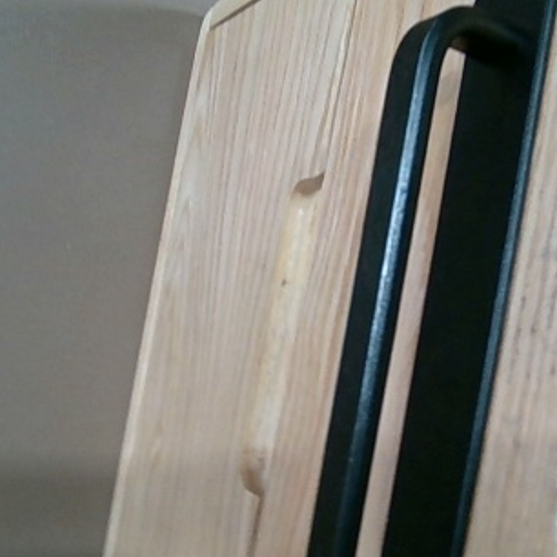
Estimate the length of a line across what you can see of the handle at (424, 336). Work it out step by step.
Actual size ≈ 3.8 cm
Edges: (348, 323), (497, 349)
Apparent size = √((497 - 348)² + (349 - 323)²) = 151 px
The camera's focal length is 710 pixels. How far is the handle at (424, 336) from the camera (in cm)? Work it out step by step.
Distance = focal length · actual size / apparent size = 710 · 3.8 / 151 = 17.9 cm
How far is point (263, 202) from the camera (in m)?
0.298
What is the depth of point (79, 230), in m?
0.376
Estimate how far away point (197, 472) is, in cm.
31.4
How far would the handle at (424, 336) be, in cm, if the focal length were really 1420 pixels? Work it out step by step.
Distance = focal length · actual size / apparent size = 1420 · 3.8 / 151 = 35.7 cm
